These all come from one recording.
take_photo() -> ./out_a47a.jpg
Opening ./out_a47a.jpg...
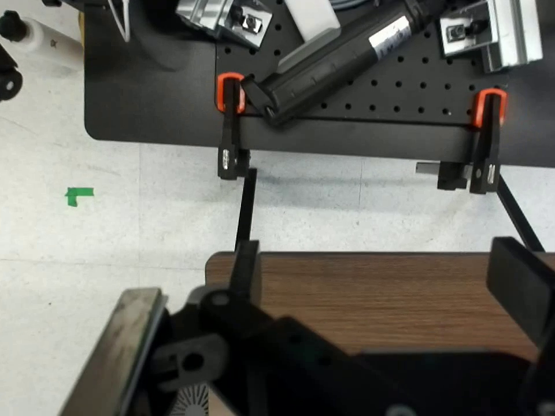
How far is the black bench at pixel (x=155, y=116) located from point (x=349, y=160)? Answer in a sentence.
The straight-line distance between the black bench at pixel (x=155, y=116) and point (x=349, y=160) is 29.7 in.
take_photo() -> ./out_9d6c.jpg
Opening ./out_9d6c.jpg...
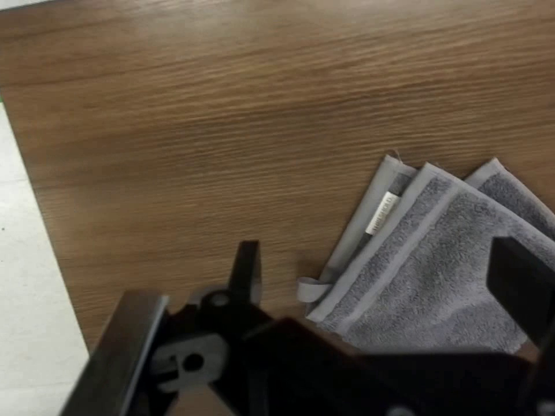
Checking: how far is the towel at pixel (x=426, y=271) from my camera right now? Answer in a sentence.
From where the picture was taken, the towel at pixel (x=426, y=271) is about 14.3 in away.
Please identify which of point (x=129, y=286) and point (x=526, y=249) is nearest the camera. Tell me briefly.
Depth-wise, of point (x=129, y=286) and point (x=526, y=249), the nearer is point (x=526, y=249).
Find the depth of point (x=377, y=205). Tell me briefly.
The distance from the camera to point (x=377, y=205) is 14.0 in.
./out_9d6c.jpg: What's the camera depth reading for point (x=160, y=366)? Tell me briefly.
Looking through the camera, point (x=160, y=366) is about 4.3 in away.
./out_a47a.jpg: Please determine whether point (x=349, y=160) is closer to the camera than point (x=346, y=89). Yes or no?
no
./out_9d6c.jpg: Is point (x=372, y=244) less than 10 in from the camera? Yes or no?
no
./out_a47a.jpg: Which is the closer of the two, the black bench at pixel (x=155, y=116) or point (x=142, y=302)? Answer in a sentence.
Of the black bench at pixel (x=155, y=116) and point (x=142, y=302), the lower depth value goes to point (x=142, y=302).
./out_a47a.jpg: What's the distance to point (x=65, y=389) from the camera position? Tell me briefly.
The depth at point (x=65, y=389) is 51.6 in.
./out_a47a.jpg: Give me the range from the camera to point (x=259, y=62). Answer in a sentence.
From where the picture was taken, point (x=259, y=62) is about 18.3 in away.
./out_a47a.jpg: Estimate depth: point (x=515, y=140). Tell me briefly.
The depth at point (x=515, y=140) is 18.1 in.
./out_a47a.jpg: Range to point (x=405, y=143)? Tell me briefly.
Point (x=405, y=143) sits 18.5 in from the camera.
